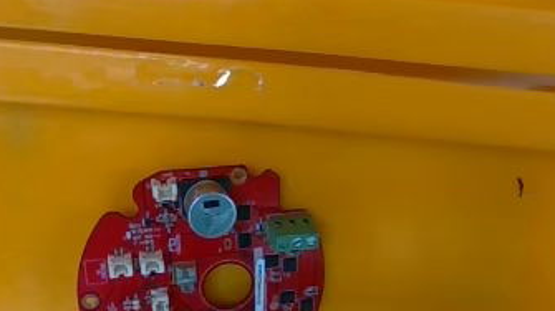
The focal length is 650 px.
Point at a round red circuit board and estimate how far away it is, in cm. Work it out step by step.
Pixel: (143, 287)
Edges: (78, 295), (322, 272)
Size in pixels = √((322 - 78)² + (295 - 272)²) = 245 px
Real size ≈ 9.1 cm
Depth = focal length · real size / size in pixels = 650 · 9.1 / 245 = 24.1 cm
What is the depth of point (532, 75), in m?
0.17
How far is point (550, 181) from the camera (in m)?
0.24
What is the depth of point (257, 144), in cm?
23.1
